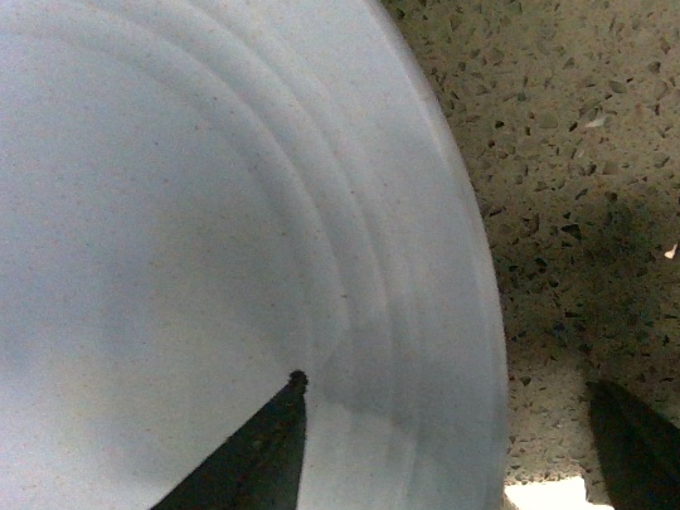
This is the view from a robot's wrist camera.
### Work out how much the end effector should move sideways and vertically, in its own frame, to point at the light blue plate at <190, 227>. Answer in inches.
Move 2.2 inches to the left and 1.0 inches up.

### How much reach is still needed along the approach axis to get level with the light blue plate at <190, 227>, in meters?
About 0.026 meters along the axis.

